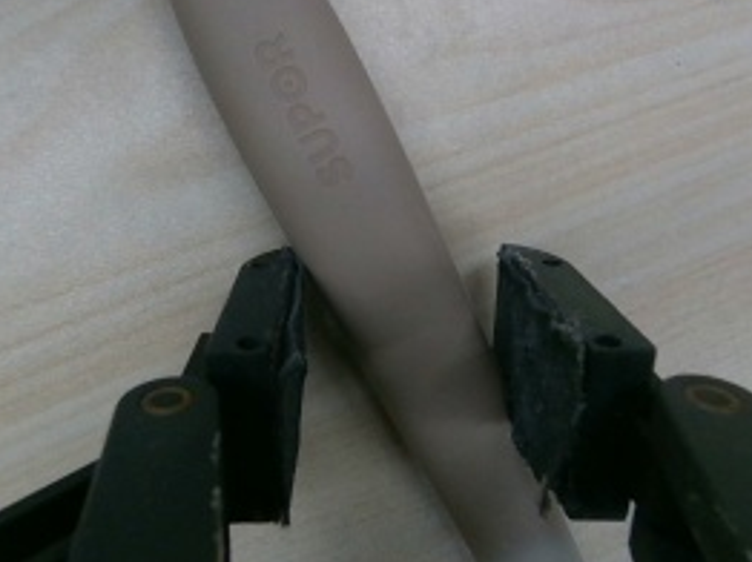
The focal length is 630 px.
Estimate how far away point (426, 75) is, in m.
0.114
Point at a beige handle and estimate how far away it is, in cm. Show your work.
Position in the image: (279, 67)
Endpoints: (316, 278), (432, 220)
Apparent size = √((432 − 316)² + (278 − 220)²) = 130 px
Actual size ≈ 1.9 cm
Distance from the camera = focal length × actual size / apparent size = 630 × 1.9 / 130 = 9.2 cm
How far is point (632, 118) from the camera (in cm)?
11.6
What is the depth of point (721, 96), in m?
0.117
